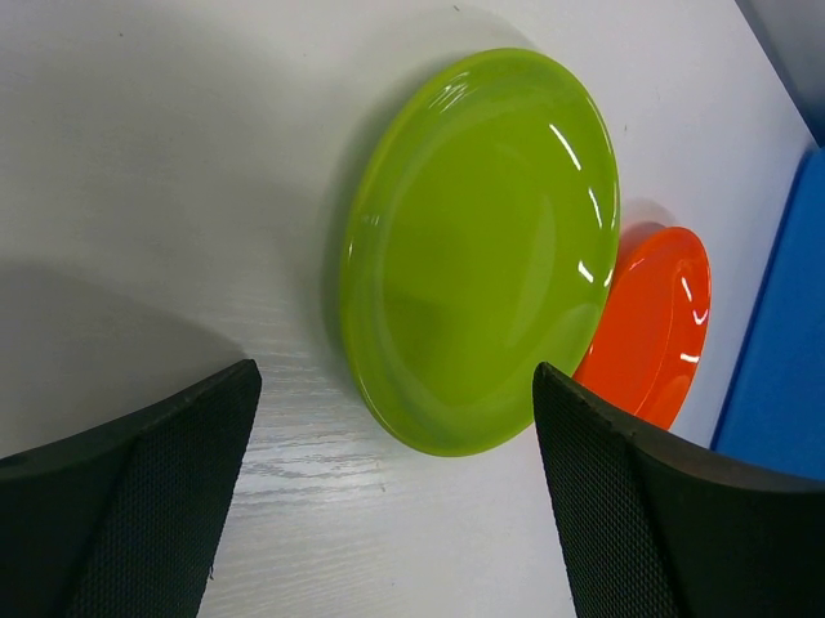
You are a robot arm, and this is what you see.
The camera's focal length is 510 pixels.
Suppose a robot must pull the orange plate seen at 640,361, not push it, so it ends up further off-centre in the image. Which side of the orange plate seen at 640,361 should the gripper hold, right or left? Right
If the image were rotated a full 360 degrees, which side would the orange plate seen at 640,361 be on, right or left? Right
